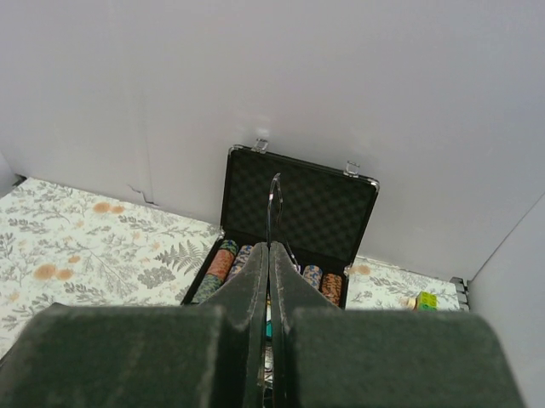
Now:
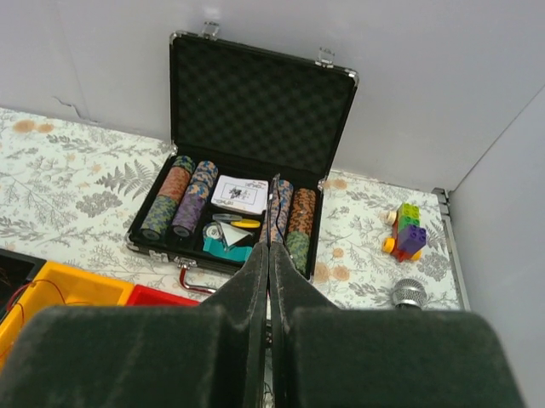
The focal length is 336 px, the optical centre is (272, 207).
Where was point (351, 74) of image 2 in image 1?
[373, 183]
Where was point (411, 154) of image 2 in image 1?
[429, 246]
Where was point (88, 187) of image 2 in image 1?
[149, 262]
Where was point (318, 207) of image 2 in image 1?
[343, 291]
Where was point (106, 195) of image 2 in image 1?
[163, 270]
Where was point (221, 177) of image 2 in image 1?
hidden
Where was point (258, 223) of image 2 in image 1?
hidden
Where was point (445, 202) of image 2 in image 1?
[464, 291]
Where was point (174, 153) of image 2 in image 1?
[221, 236]
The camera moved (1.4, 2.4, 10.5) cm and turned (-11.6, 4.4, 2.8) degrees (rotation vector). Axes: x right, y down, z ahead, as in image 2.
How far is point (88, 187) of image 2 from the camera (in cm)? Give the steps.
Same point in image 1: (149, 262)
Lens distortion: small
Without the rotation = (149, 262) rotated by (11.6, -4.4, -2.8) degrees = (122, 201)
Parallax in x = 122 - 88 = 34 px
Pixels from centre = 122 - 272 = -150 px
Depth = (focal length * move right - pixels from centre * move ahead) / parallax = (336 * 1.4 - (-150) * 10.5) / 34 = (470.4 - (-1575)) / 34 = 2045.4 / 34 = 60.2 cm
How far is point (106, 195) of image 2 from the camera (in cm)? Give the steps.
Same point in image 1: (163, 270)
Lens distortion: small
Without the rotation = (163, 270) rotated by (11.6, -4.4, -2.8) degrees = (138, 208)
Parallax in x = 138 - 106 = 32 px
Pixels from centre = 138 - 272 = -134 px
Depth = (focal length * move right - pixels from centre * move ahead) / parallax = (336 * 1.4 - (-134) * 10.5) / 32 = (470.4 - (-1407)) / 32 = 1877.4 / 32 = 58.7 cm
